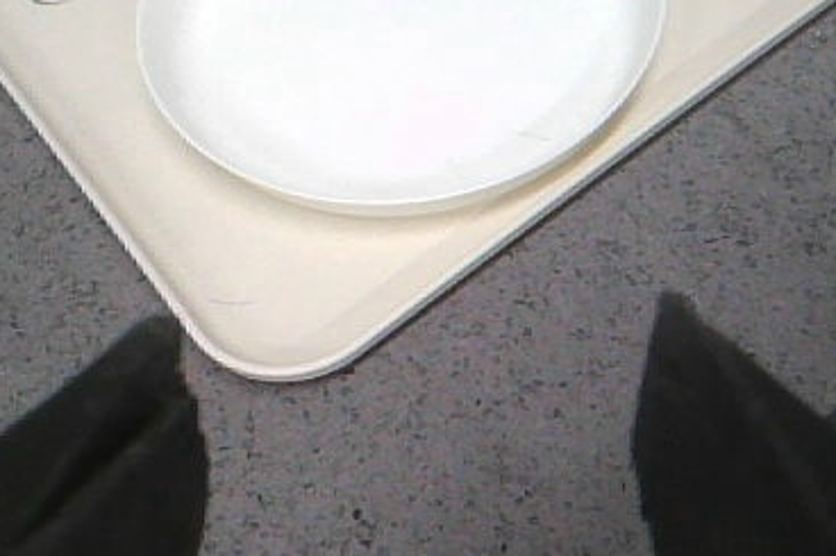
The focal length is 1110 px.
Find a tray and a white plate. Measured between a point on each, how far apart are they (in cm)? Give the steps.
Tray: at (278, 284), depth ≈ 33.9 cm
White plate: at (405, 12), depth ≈ 40.1 cm
Offset across the image ≈ 9.8 cm
Depth offset = 40.1 − 33.9 = 6.2 cm
Distance = √(offset across the image² + depth offset²) = √(9.8² + 6.2²) = 11.6 cm
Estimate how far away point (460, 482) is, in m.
0.30
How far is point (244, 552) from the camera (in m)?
0.29
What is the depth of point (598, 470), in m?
0.30
